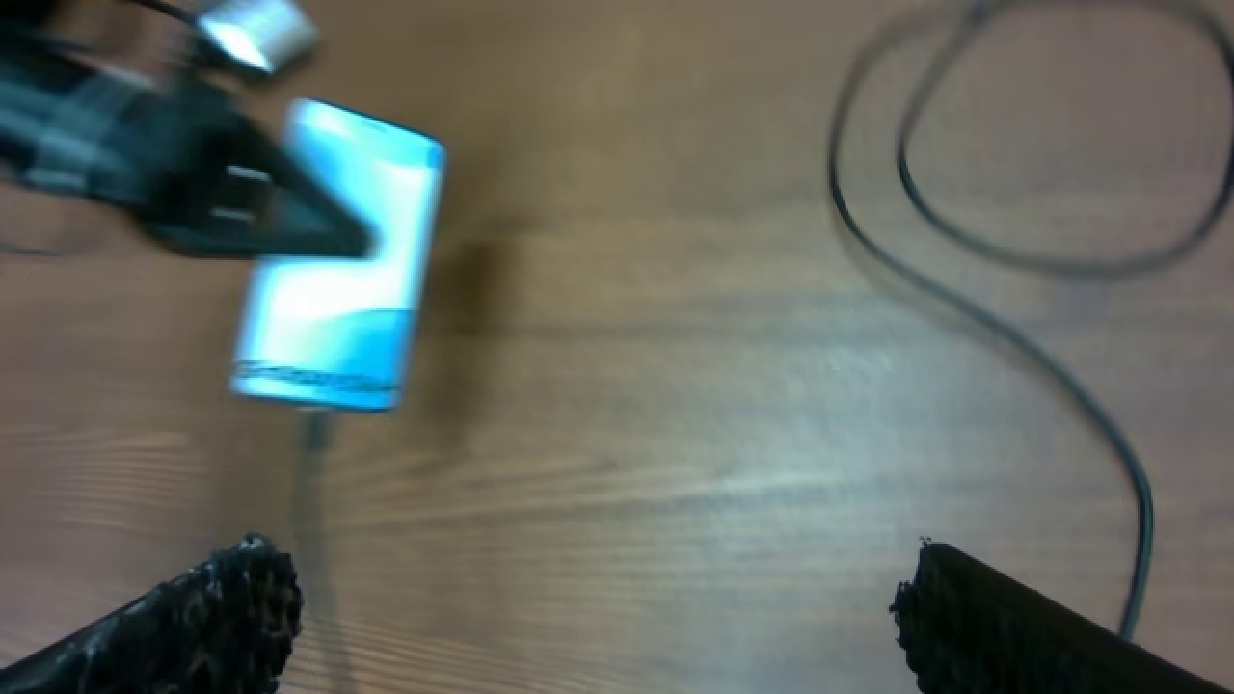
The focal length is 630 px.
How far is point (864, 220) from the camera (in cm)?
38.1
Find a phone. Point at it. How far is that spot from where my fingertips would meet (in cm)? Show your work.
Where the fingertips would meet: at (610, 573), depth: about 9.5 cm
Phone: at (328, 326), depth: about 31.7 cm
Forward = object depth - fingertip depth = 31.7 - 9.5 = 22.2 cm
Right of the fingertips: about -14.3 cm
Down from the fingertips: about -4.4 cm
Total distance = sqrt(forward^2 + right^2 + down^2) = sqrt(22.2^2 + (-14.3)^2 + (-4.4)^2) = 26.8 cm
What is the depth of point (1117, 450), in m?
0.312
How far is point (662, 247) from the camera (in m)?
0.421
